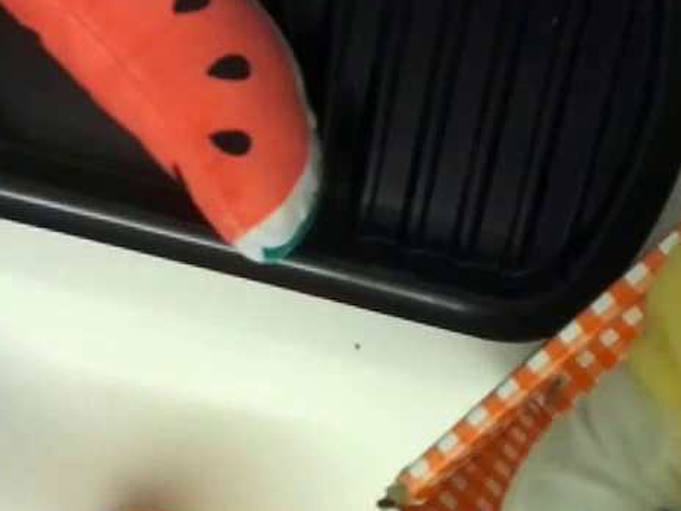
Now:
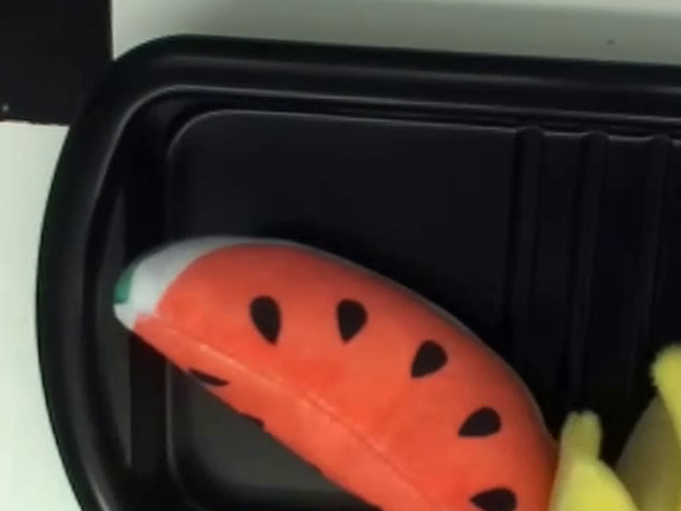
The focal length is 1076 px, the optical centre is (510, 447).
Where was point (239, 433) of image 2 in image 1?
[22, 53]
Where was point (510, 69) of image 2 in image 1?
out of view
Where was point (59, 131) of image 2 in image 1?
out of view
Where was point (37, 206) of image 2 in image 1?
out of view
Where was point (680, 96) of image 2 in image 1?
out of view
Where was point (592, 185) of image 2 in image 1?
out of view
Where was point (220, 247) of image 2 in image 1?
out of view
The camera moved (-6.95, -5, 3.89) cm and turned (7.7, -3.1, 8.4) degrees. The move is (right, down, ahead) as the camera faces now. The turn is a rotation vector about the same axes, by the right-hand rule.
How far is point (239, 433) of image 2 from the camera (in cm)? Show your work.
In image 1: (22, 53)
Lens distortion: small
Without the rotation = (22, 53) rotated by (-7.7, 3.1, -8.4) degrees = (67, 283)
Parallax in x = 67 − 239 = -172 px
Pixels from centre = 67 − 510 = -443 px
Depth = (focal length × move right − pixels from centre × move ahead) / parallax = (1076 × (-6.95) − (-443) × 3.89) / (-172) = (-7478.2 − (-1723.27)) / (-172) = -5754.93 / (-172) = 33.5 cm
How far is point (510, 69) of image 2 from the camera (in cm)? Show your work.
In image 1: out of view, so can't triangulate
Depth by eye ≈ 28.1 cm
